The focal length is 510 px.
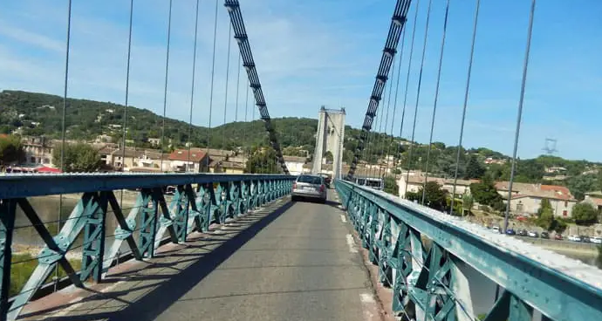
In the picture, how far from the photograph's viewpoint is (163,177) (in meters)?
6.94

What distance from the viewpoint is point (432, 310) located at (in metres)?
3.44

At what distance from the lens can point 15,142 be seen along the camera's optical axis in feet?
21.3

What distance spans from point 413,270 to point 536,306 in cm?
258

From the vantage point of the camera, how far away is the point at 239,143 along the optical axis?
26.3 metres

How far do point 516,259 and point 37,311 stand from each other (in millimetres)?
3770

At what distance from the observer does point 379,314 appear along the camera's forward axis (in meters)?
4.99

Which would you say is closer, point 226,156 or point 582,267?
point 582,267

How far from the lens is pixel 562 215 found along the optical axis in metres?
5.52

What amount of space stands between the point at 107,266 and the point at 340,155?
59.9 meters

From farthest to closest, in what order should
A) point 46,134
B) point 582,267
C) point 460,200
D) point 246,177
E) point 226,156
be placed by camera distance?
point 226,156 > point 246,177 > point 460,200 > point 46,134 > point 582,267

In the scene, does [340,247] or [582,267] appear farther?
[340,247]

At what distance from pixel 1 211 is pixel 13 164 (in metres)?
3.46

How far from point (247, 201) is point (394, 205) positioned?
9.65 m

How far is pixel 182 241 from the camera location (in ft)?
27.1

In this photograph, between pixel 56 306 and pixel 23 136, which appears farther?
pixel 23 136

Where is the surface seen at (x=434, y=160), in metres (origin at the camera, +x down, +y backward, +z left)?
(0.01, -10.12, -2.65)

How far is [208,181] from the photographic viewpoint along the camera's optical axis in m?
9.62

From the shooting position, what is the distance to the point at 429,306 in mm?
3453

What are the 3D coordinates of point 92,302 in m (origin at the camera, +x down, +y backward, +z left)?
(1.28, -4.59, 1.88)

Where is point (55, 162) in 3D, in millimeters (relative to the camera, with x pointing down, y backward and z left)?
(28, -6473, 3114)

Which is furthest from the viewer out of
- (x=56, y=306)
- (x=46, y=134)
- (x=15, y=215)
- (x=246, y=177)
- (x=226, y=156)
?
(x=226, y=156)

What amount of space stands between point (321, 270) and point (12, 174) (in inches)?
174
